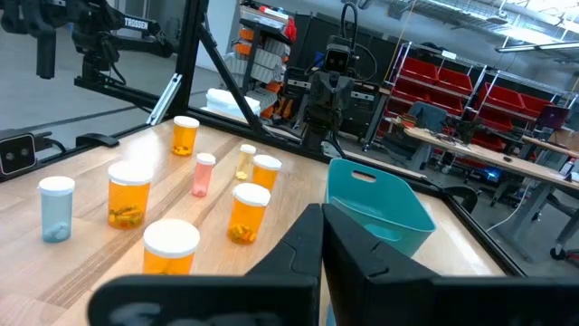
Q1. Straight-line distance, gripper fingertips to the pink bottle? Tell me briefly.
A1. The separation between the fingertips and the pink bottle measures 34.0 cm.

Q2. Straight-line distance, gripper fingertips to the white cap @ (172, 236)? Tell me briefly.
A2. The separation between the fingertips and the white cap @ (172, 236) measures 18.0 cm.

